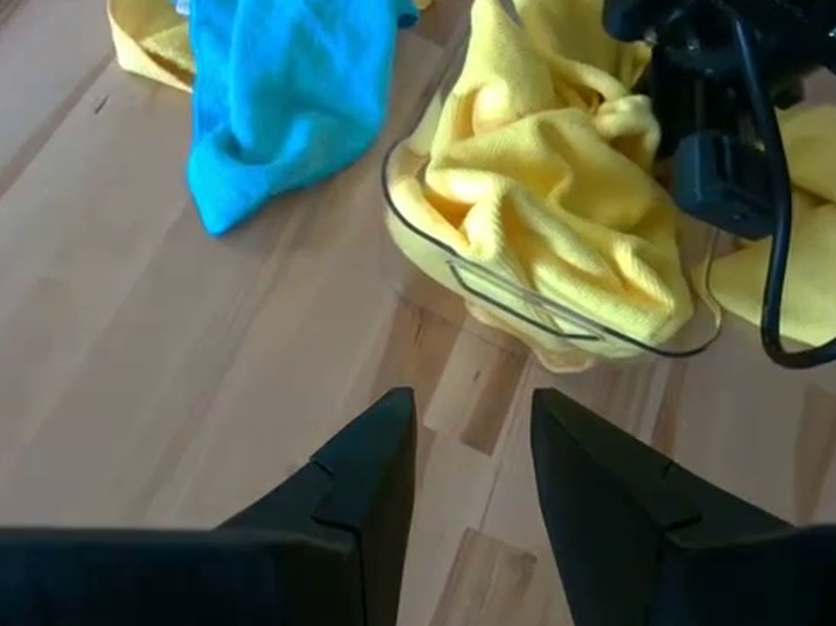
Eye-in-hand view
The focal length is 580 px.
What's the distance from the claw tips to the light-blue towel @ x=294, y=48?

30.5 cm

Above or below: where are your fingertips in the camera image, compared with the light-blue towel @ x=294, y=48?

below

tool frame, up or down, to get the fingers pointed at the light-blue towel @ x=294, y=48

up

